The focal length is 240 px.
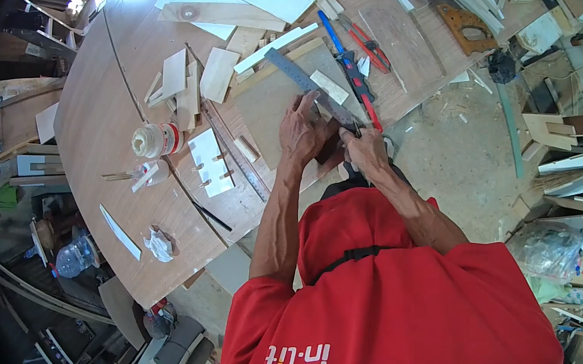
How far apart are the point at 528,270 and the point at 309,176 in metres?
1.671

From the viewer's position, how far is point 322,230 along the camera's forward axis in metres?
0.464

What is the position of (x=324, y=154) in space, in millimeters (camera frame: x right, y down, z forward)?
(66, -55, 467)

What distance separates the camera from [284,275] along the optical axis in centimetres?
36.8

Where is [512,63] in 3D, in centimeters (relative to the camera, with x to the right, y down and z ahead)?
(128.7, -72.2, 79.9)

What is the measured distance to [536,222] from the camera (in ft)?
3.229

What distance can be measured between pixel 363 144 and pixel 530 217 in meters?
1.734

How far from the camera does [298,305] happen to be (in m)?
0.272

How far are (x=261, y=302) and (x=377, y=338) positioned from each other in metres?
0.185

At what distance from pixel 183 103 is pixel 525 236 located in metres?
1.979

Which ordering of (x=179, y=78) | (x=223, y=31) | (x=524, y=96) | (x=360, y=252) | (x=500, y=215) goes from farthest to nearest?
(x=500, y=215)
(x=524, y=96)
(x=179, y=78)
(x=223, y=31)
(x=360, y=252)

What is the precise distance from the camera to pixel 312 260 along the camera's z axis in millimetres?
424

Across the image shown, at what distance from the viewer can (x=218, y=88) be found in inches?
20.29

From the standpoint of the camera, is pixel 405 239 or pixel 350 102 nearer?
pixel 405 239

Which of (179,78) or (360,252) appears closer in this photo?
(360,252)

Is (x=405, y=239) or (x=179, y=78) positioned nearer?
(x=405, y=239)

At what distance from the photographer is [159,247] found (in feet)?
2.105

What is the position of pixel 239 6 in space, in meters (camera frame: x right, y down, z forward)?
(-0.147, -0.419, 0.446)

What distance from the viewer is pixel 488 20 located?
0.306 meters

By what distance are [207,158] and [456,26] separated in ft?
2.215

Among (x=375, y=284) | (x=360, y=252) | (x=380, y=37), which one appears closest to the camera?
(x=375, y=284)

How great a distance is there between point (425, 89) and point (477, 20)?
0.807 ft

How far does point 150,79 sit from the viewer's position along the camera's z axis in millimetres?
574
